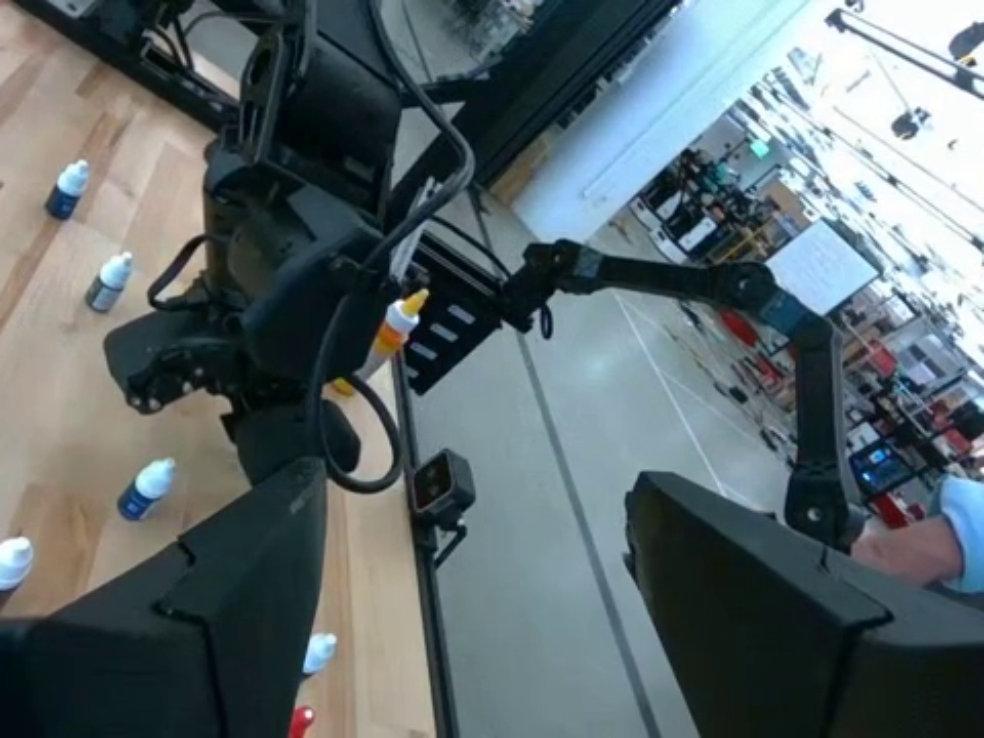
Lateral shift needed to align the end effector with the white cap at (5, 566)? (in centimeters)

left 18.8cm

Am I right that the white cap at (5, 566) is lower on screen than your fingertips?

yes

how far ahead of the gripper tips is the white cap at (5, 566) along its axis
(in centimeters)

roughly 13.7cm

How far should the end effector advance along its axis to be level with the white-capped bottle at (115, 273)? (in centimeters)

roughly 33.6cm

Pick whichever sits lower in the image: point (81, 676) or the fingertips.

point (81, 676)

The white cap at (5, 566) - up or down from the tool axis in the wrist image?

down

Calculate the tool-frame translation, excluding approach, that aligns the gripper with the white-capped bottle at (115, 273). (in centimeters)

left 21.4cm and down 3.0cm

